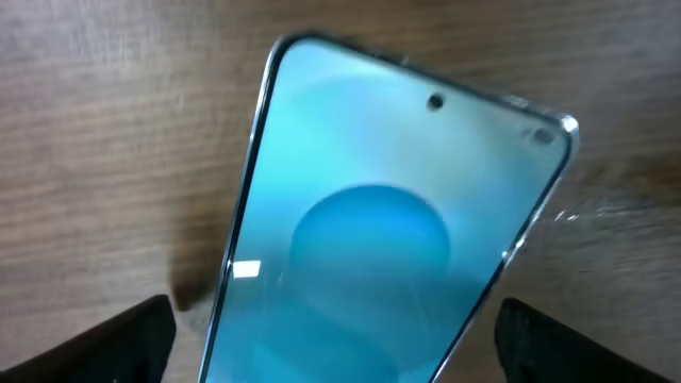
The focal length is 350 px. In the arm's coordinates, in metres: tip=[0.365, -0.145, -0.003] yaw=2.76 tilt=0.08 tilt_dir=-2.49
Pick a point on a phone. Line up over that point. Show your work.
Phone: at (372, 245)
Where the gripper would land: (337, 310)
Gap right in the picture ≈ 0.010 m
Gap up in the picture ≈ 0.021 m
Picture right, in the arm's axes = (cos(yaw), sin(yaw)) = (cos(2.76), sin(2.76)) = (-0.928, 0.372)
Picture up, in the arm's axes = (-sin(yaw), cos(yaw)) = (-0.372, -0.928)
Move = gap right * picture right + gap up * picture up = 0.010 * (-0.928, 0.372) + 0.021 * (-0.372, -0.928) = (-0.017, -0.016) m
New position = tip + move = (0.365, -0.145) + (-0.017, -0.016) = (0.348, -0.161) m
Distance to move = sqrt((-0.017)^2 + (-0.016)^2) = 0.023 m
Lined up already (within 0.02 m)? 0.023 >= 0.02, so no
